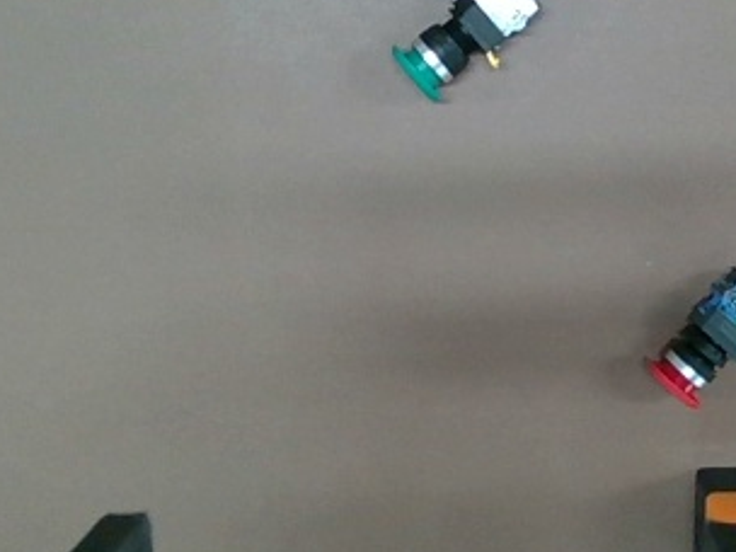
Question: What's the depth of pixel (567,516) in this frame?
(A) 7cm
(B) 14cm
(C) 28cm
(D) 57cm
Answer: (D) 57cm

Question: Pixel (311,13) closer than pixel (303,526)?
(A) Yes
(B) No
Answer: (A) Yes

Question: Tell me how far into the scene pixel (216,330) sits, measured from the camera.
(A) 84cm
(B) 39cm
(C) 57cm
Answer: (C) 57cm

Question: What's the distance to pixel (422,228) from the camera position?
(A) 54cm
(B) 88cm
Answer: (A) 54cm

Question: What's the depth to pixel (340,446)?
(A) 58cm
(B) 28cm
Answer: (A) 58cm

